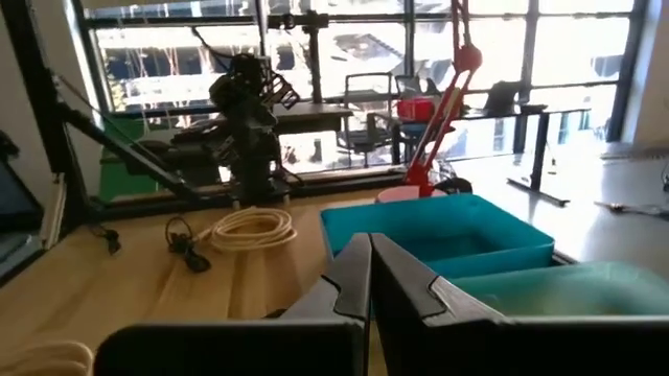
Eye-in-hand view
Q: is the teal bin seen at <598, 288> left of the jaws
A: no
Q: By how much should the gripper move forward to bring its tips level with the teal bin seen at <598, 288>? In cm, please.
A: Around 18.1 cm to go.
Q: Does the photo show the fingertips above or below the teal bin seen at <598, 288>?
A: The fingertips appear above the teal bin seen at <598, 288> in the photo.
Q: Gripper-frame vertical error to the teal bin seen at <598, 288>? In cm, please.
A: It's 15.4 cm down in the gripper's frame.
